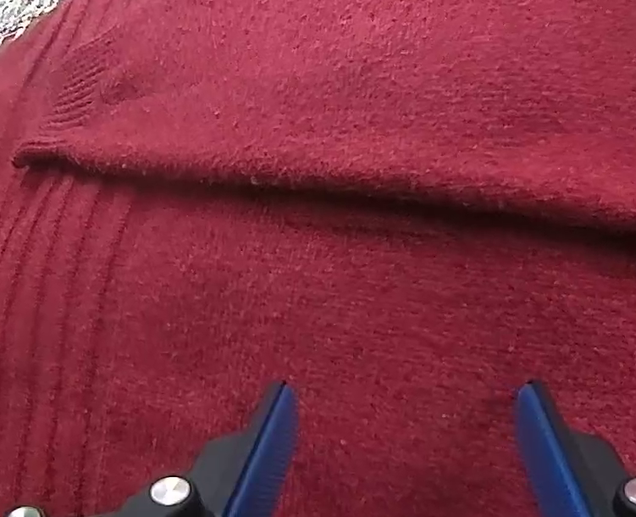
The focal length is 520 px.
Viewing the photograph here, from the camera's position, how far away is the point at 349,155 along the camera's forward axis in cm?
15.2

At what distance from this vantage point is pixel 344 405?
13.4 centimetres

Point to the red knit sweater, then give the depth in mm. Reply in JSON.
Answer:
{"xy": [408, 67], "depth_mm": 159}

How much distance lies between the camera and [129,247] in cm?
18.6

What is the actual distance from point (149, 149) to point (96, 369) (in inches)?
3.31

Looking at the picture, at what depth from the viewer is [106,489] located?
161 mm

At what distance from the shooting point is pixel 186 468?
15.0 centimetres

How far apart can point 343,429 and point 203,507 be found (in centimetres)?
5.9

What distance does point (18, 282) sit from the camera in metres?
0.21

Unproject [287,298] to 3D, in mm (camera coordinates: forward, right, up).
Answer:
(151, -9, -12)

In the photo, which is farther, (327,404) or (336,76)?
(336,76)

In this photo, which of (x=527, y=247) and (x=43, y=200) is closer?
(x=527, y=247)

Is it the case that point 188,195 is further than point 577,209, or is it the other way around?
point 188,195

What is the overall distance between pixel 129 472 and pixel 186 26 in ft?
0.62

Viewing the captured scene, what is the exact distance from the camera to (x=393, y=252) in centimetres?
14.1

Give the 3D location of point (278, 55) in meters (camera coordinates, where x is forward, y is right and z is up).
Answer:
(0.188, -0.017, 0.077)

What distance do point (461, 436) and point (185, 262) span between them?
0.10 metres

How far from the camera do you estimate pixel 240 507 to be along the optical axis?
3.15 inches
